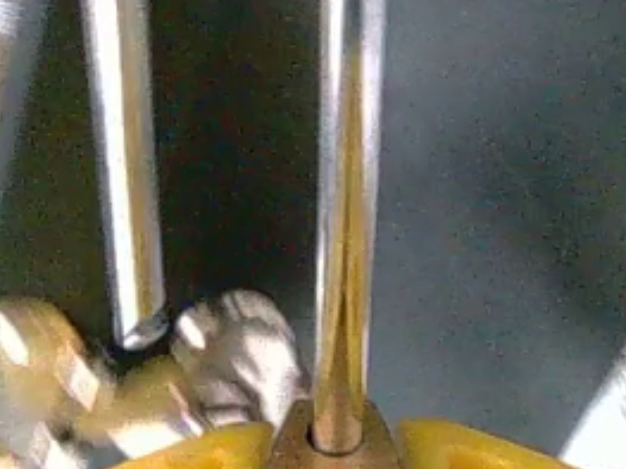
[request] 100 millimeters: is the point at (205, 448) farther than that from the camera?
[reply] No
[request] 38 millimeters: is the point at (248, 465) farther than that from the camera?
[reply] Yes
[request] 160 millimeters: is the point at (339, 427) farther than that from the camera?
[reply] No
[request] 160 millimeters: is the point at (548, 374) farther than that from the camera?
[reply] No
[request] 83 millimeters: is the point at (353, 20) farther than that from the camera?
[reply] No
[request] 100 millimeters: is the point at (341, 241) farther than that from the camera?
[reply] No
